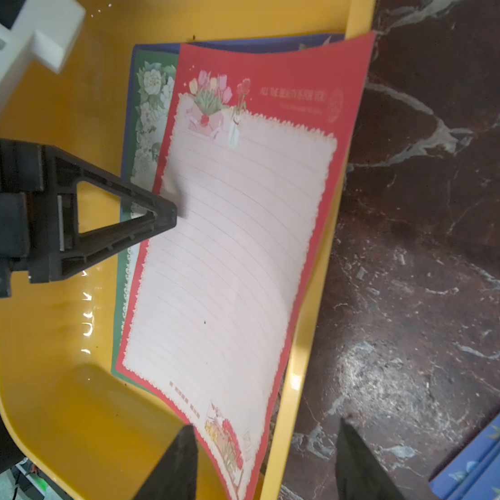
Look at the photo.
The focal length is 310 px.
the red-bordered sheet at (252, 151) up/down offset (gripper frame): Up: 0.065 metres.
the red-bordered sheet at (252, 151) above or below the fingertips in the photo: Above.
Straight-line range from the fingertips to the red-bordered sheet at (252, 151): 0.138 metres.
